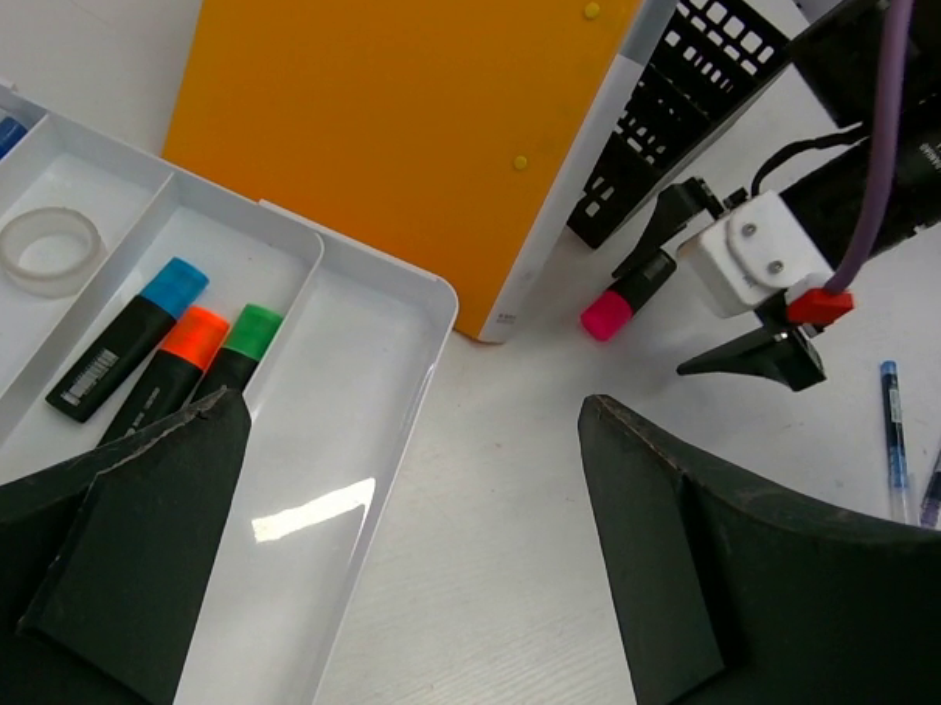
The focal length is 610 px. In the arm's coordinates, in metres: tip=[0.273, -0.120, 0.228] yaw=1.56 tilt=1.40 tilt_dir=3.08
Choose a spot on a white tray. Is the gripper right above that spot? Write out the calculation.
White tray: pixel (336, 393)
Spot straight below the gripper: (312, 550)
Error right in the picture: about 0.004 m
Error up in the picture: about 0.090 m
Picture right, in the arm's axes = (cos(yaw), sin(yaw)) = (cos(1.56), sin(1.56)) = (0.011, 1.000)
Picture up, in the arm's axes = (-sin(yaw), cos(yaw)) = (-1.000, 0.011)
Move = error right * picture right + error up * picture up = 0.004 * (0.011, 1.000) + 0.090 * (-1.000, 0.011) = (-0.090, 0.005) m
Target = tip + move = (0.273, -0.120) + (-0.090, 0.005) = (0.183, -0.115) m
Distance to move = sqrt((-0.090)^2 + 0.005^2) = 0.090 m
Lined up (within 0.02 m)? 0.090 >= 0.02, so no
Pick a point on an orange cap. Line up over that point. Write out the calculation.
Orange cap: pixel (197, 336)
Spot straight below the gripper: (312, 550)
Error right in the picture: about -0.077 m
Error up in the picture: about 0.107 m
Picture right, in the arm's axes = (cos(yaw), sin(yaw)) = (cos(1.56), sin(1.56)) = (0.011, 1.000)
Picture up, in the arm's axes = (-sin(yaw), cos(yaw)) = (-1.000, 0.011)
Move = error right * picture right + error up * picture up = -0.077 * (0.011, 1.000) + 0.107 * (-1.000, 0.011) = (-0.108, -0.076) m
Target = tip + move = (0.273, -0.120) + (-0.108, -0.076) = (0.165, -0.196) m
Distance to move = sqrt((-0.108)^2 + (-0.076)^2) = 0.132 m
Already lined up (within 0.02 m)? 0.132 >= 0.02, so no
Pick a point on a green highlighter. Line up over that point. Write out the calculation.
Green highlighter: pixel (238, 356)
Spot straight below the gripper: (312, 550)
Error right in the picture: about -0.054 m
Error up in the picture: about 0.097 m
Picture right, in the arm's axes = (cos(yaw), sin(yaw)) = (cos(1.56), sin(1.56)) = (0.011, 1.000)
Picture up, in the arm's axes = (-sin(yaw), cos(yaw)) = (-1.000, 0.011)
Move = error right * picture right + error up * picture up = -0.054 * (0.011, 1.000) + 0.097 * (-1.000, 0.011) = (-0.098, -0.053) m
Target = tip + move = (0.273, -0.120) + (-0.098, -0.053) = (0.175, -0.173) m
Distance to move = sqrt((-0.098)^2 + (-0.053)^2) = 0.111 m
Already lined up (within 0.02 m)? 0.111 >= 0.02, so no
